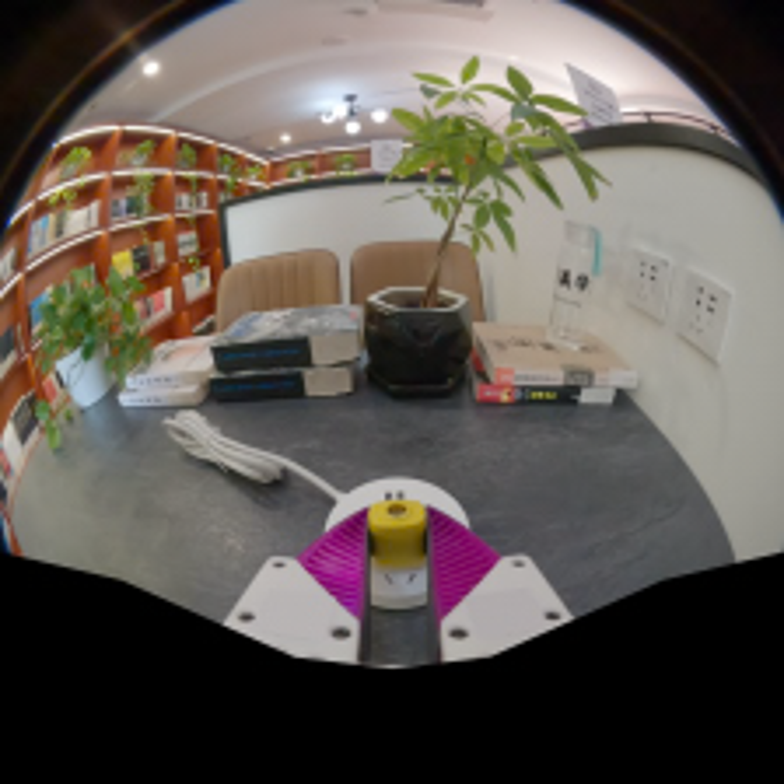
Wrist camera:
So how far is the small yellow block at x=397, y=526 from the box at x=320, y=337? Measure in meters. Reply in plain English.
Taking depth into account, the small yellow block at x=397, y=526 and the box at x=320, y=337 are 0.277 m apart.
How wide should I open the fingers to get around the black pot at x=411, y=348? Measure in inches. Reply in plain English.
The estimated width of the black pot at x=411, y=348 is 5.0 in.
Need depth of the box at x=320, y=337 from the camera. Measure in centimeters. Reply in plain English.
In camera coordinates, the box at x=320, y=337 has a depth of 36.0 cm.
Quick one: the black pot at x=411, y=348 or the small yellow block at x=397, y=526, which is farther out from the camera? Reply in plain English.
Seen from the camera, of the small yellow block at x=397, y=526 and the black pot at x=411, y=348 the further one is the black pot.
